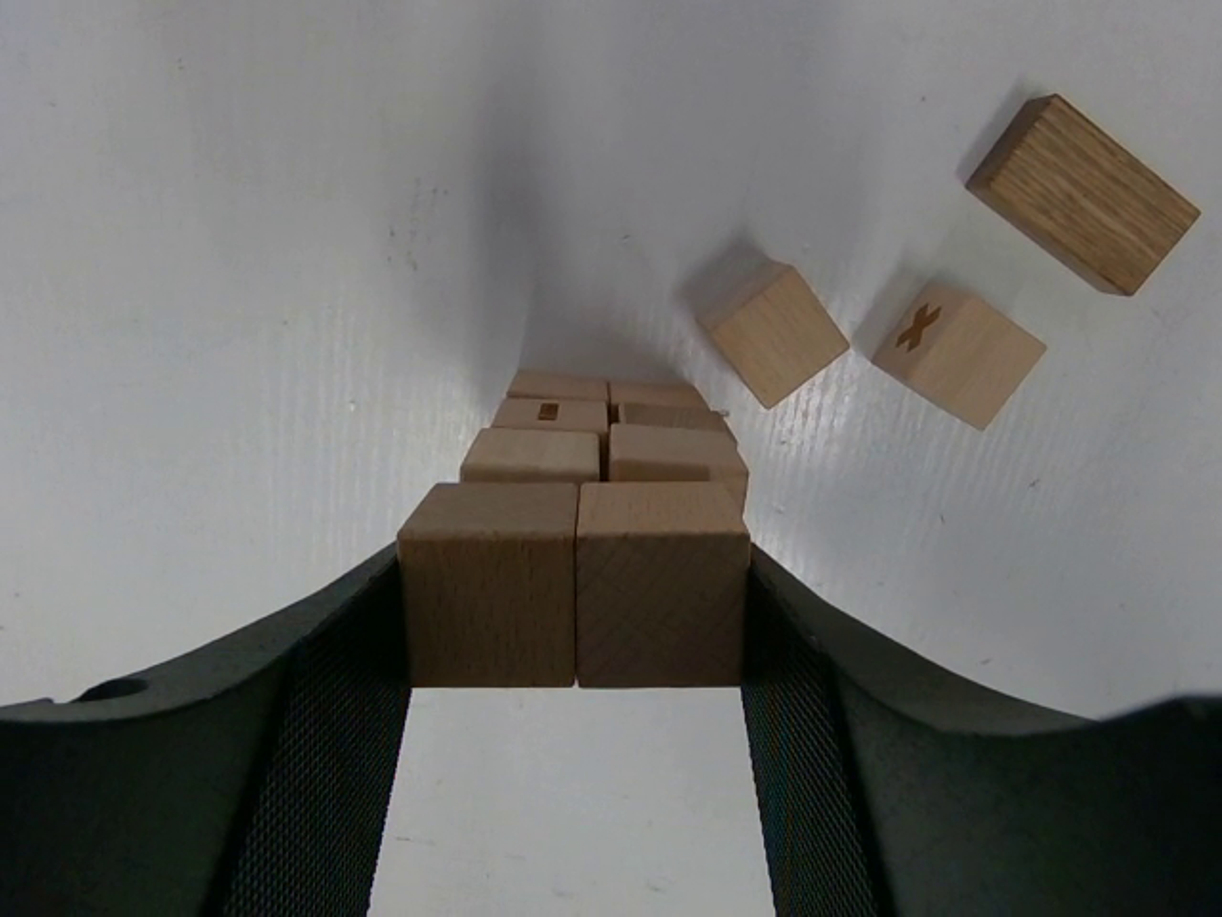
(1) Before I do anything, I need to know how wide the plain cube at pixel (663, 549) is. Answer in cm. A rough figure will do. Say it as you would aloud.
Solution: three centimetres
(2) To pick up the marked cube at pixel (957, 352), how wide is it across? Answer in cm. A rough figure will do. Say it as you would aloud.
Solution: four centimetres
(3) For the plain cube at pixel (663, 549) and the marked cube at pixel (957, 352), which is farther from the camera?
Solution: the marked cube
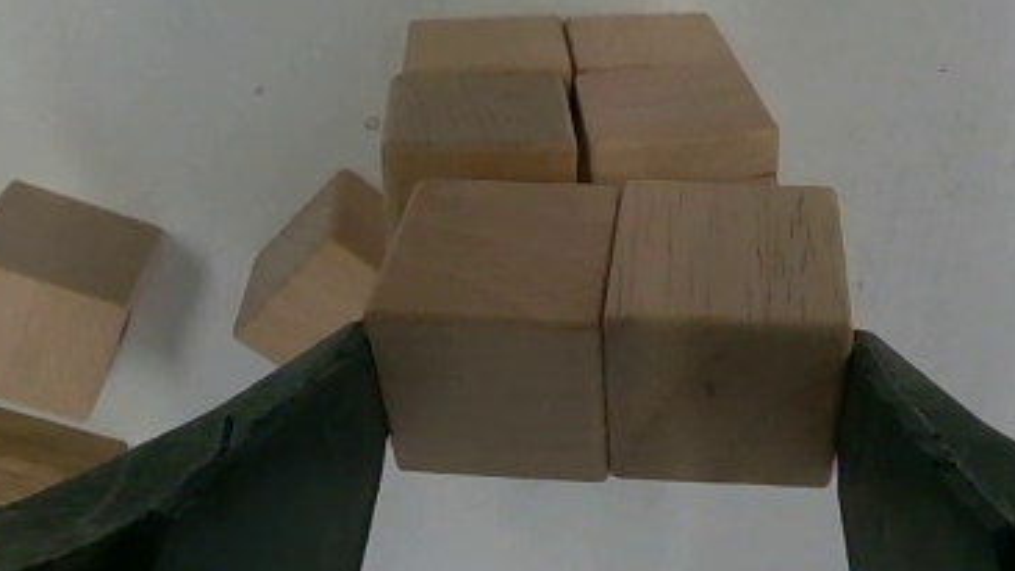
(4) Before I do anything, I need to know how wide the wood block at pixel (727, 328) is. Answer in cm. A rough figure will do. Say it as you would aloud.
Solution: three centimetres
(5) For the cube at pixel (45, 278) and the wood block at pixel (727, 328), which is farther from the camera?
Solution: the cube
